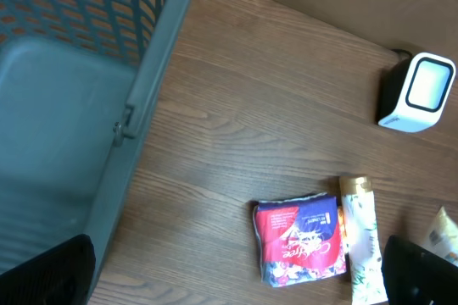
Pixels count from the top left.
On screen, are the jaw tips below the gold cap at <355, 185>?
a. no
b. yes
b.
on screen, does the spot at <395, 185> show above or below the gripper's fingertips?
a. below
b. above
b.
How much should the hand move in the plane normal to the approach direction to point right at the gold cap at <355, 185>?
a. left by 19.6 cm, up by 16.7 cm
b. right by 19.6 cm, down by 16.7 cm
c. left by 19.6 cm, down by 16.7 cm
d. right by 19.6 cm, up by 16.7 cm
b.
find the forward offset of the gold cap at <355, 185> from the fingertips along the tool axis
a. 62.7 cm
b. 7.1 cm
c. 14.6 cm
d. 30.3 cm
d.
